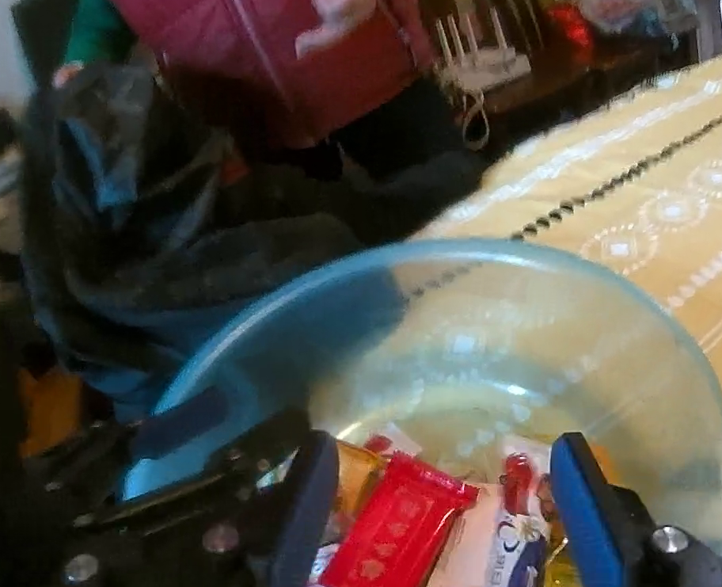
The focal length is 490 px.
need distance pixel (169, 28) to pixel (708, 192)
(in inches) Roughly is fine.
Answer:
28 in
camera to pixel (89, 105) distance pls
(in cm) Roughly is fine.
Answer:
41 cm
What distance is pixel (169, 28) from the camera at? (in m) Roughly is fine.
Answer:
0.56 m
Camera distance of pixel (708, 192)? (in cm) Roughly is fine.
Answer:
46 cm
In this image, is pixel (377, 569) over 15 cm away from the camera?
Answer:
Yes
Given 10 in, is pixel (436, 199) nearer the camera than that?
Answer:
No
